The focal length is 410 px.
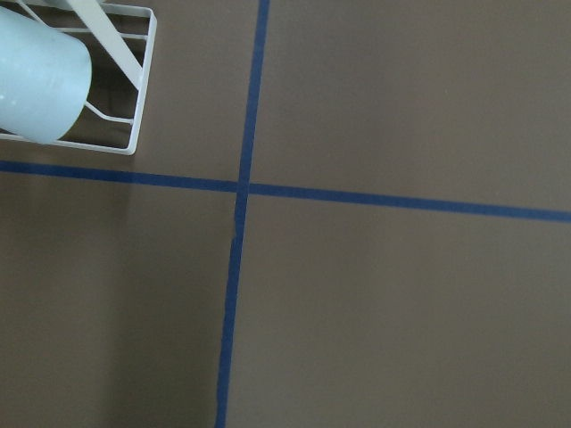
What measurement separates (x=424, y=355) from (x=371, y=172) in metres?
0.165

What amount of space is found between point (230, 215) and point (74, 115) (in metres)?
0.146

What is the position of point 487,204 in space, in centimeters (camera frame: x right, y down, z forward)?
(18.0, -0.7, 36.9)

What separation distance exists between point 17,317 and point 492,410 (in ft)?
1.348

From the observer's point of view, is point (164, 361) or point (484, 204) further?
point (484, 204)

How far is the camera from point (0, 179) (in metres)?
0.357

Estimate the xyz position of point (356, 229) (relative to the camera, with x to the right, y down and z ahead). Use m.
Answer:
(0.062, 0.015, 0.363)

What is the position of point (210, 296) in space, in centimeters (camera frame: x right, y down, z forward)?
(-6.5, 7.2, 35.3)

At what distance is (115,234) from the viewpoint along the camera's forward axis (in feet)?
1.168

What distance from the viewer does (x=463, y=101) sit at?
0.379 m

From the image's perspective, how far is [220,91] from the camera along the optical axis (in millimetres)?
371

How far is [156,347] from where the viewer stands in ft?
1.140

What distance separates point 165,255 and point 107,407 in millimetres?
134

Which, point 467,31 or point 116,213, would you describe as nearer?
point 116,213

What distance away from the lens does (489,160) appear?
1.226 ft

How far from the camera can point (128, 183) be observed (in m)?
0.361

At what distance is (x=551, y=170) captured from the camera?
1.229 feet

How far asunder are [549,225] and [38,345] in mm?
455

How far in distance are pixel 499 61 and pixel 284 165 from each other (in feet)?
0.735

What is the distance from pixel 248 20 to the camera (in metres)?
0.379

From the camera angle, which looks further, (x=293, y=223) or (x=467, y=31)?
(x=467, y=31)
